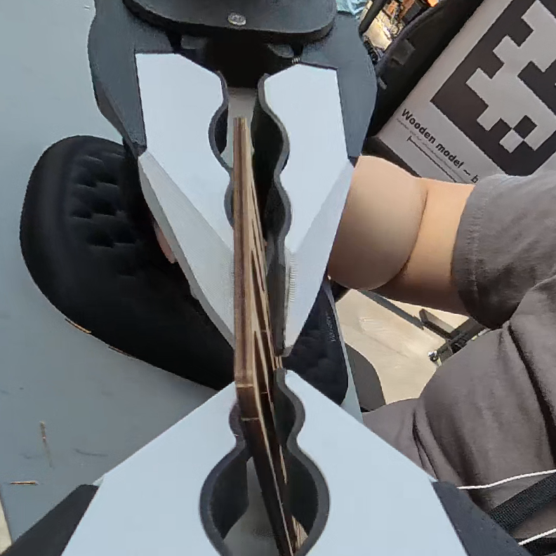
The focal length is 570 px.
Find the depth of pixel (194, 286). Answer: 16 centimeters
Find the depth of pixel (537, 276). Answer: 40 centimeters
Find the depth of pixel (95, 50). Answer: 19 centimeters
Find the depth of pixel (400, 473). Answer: 9 centimeters
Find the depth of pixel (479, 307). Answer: 44 centimeters
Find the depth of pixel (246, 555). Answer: 20 centimeters
